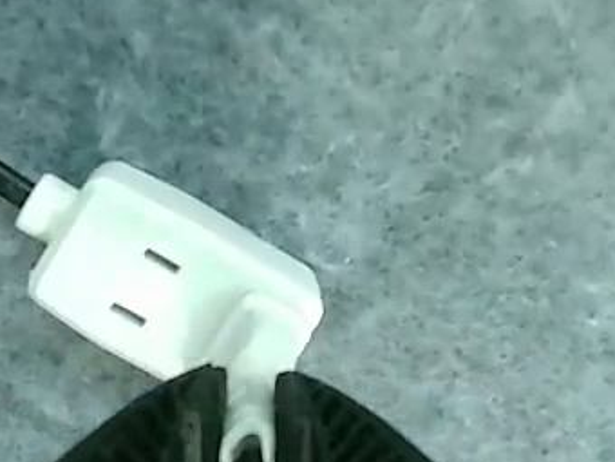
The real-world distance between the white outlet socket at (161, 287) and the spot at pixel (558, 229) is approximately 6 cm.
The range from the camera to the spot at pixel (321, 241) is 13 cm.
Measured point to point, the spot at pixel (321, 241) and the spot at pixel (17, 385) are 6 cm apart.
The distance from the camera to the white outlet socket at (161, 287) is 12 cm.
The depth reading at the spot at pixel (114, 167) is 12 cm.
